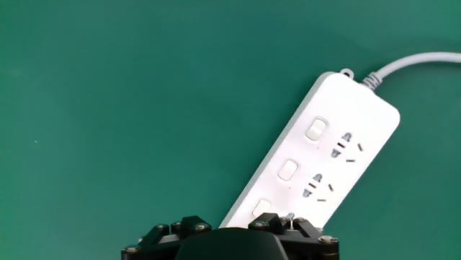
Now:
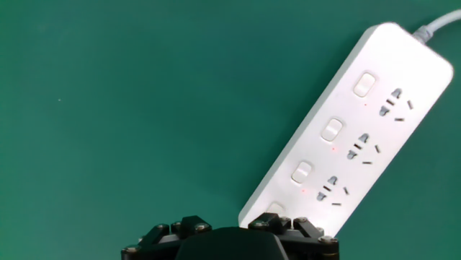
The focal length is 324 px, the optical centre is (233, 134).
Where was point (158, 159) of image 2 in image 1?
[130, 194]
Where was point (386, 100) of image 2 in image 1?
[337, 143]
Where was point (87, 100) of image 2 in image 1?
[63, 141]
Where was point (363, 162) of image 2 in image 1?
[318, 200]
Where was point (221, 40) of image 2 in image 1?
[185, 85]
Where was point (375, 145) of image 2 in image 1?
[329, 184]
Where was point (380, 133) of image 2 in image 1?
[333, 173]
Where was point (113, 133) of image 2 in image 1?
[88, 171]
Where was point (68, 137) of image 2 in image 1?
[47, 175]
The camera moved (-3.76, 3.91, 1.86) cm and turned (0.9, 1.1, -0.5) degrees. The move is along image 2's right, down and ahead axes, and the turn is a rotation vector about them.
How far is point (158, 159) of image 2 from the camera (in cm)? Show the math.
Match in image 1: (130, 194)
Lens distortion: small
Corrected for the turn = (130, 194) rotated by (-0.9, -1.1, 0.5) degrees = (122, 199)
Parallax in y = 199 − 159 = 40 px
Pixels from centre = 199 − 134 = 65 px
Depth = (focal length × move down − pixels from centre × move ahead) ÷ parallax = (324 × 3.91 − 65 × 1.86) ÷ 40 = (1266.84 − 120.9) ÷ 40 = 1145.94 ÷ 40 = 28.6 cm
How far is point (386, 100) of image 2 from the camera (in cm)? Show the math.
Match in image 1: (337, 143)
Lens distortion: small
Corrected for the turn = (337, 143) rotated by (-0.9, -1.1, 0.5) degrees = (330, 149)
Parallax in x = 330 − 386 = -56 px
Pixels from centre = 330 − 233 = 97 px
Depth = (focal length × move right − pixels from centre × move ahead) ÷ parallax = (324 × (-3.76) − 97 × 1.86) ÷ (-56) = (-1218.24 − 180.42) ÷ (-56) = -1398.66 ÷ (-56) = 25.0 cm
